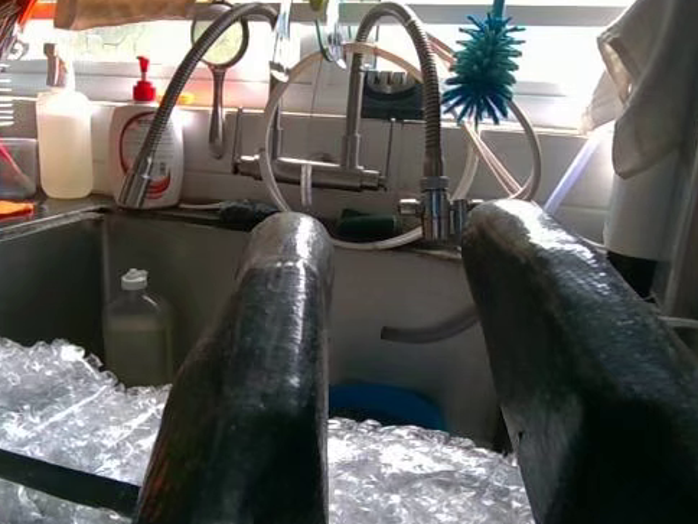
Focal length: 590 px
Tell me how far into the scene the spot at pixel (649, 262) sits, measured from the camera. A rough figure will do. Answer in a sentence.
The photo places the spot at pixel (649, 262) at a depth of 50 cm.
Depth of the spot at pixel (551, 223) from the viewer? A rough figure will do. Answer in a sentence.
The distance from the camera to the spot at pixel (551, 223) is 8 cm.
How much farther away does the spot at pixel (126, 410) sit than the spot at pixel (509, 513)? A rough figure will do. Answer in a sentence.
Relative to the spot at pixel (509, 513), the spot at pixel (126, 410) is further back by 4 cm.
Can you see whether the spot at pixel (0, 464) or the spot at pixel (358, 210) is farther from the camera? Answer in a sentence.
Of the two, the spot at pixel (0, 464) and the spot at pixel (358, 210), the farther is the spot at pixel (358, 210).
